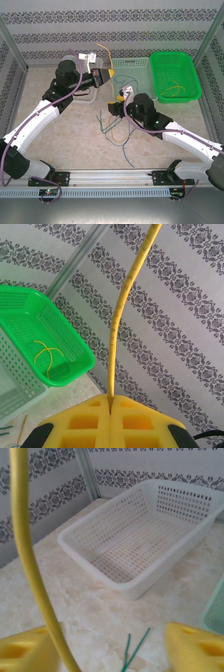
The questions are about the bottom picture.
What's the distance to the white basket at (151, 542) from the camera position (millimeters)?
It's 503 mm away.
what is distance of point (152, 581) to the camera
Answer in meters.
0.384 m, roughly.
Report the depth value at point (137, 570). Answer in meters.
The camera is 0.443 m from point (137, 570).
